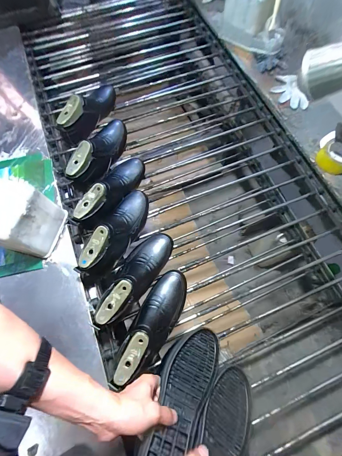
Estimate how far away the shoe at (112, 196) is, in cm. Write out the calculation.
Edge pixels: (75, 221), (142, 161)
True size parallel to the image plane ~ 26.2 cm
Size in pixels = sqrt((142 - 75)**2 + (221 - 161)**2) = 90 px
Focal length ~ 220 px
Distance from the camera = focal length * true size / size in pixels = 220 * 26.2 / 90 = 64.0 cm
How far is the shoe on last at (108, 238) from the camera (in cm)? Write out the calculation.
Edge pixels: (143, 192), (79, 271)
True size parallel to the image plane ~ 27.8 cm
Size in pixels = sqrt((143 - 79)**2 + (271 - 192)**2) = 102 px
Distance from the camera = focal length * true size / size in pixels = 220 * 27.8 / 102 = 60.0 cm
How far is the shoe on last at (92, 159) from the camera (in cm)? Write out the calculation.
Edge pixels: (125, 124), (70, 180)
True size parallel to the image plane ~ 23.7 cm
Size in pixels = sqrt((125 - 70)**2 + (180 - 124)**2) = 78 px
Distance from the camera = focal length * true size / size in pixels = 220 * 23.7 / 78 = 66.8 cm
